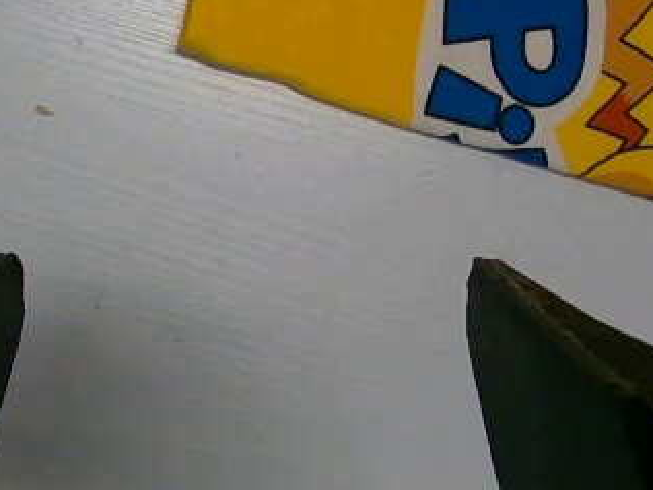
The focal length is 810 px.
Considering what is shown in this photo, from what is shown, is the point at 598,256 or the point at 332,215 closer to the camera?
the point at 332,215

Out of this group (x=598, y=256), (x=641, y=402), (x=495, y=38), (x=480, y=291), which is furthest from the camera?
(x=598, y=256)

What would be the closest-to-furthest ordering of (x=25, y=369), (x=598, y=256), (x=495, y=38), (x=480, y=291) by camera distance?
(x=480, y=291)
(x=25, y=369)
(x=495, y=38)
(x=598, y=256)

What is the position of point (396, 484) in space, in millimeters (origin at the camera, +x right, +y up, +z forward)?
(29, -103, 359)

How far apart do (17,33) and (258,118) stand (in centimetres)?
9.9

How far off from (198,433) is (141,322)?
0.052 metres

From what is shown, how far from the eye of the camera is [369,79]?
1.082 feet

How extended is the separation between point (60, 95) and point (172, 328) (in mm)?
102

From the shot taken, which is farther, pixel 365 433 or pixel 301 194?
pixel 365 433

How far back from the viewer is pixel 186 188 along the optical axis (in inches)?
12.59

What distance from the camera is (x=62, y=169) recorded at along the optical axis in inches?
12.10

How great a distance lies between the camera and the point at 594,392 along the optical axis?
92mm

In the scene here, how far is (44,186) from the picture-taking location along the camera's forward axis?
306 mm

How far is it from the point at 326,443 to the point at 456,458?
5.9 cm

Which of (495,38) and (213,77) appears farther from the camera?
(495,38)

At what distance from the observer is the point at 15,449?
318 mm

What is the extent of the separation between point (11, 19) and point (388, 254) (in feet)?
0.583

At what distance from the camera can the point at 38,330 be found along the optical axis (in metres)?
0.314

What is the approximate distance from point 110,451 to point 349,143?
0.158m

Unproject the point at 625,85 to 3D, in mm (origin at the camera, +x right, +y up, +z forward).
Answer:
(130, 70, 358)

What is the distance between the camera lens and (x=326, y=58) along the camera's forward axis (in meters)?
0.324

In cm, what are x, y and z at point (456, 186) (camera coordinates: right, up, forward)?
(5.4, 2.5, 34.7)

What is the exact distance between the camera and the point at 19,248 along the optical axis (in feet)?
1.009
